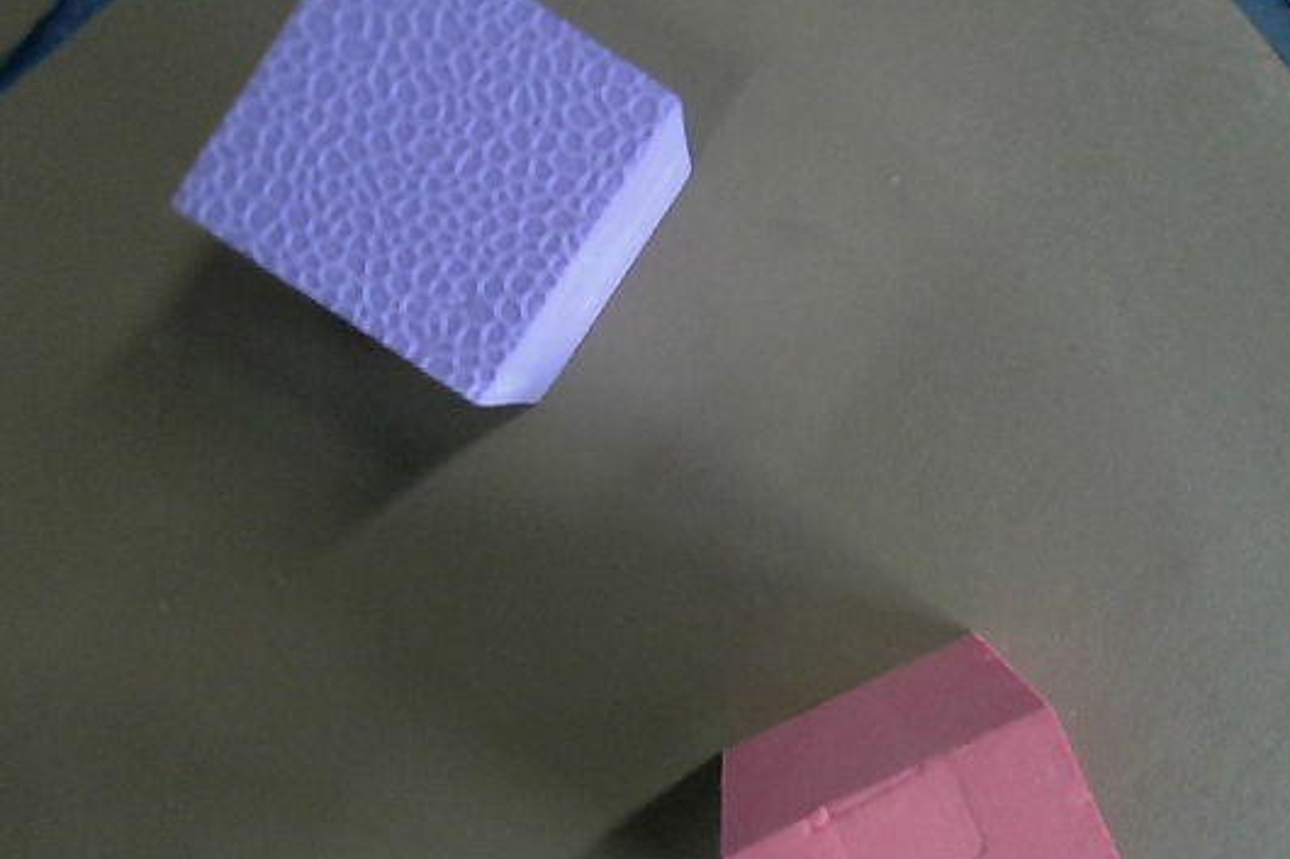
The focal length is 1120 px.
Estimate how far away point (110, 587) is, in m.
0.25
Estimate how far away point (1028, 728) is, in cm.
18.8
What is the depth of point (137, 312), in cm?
24.2
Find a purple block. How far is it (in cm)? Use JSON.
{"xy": [434, 156], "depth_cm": 18.1}
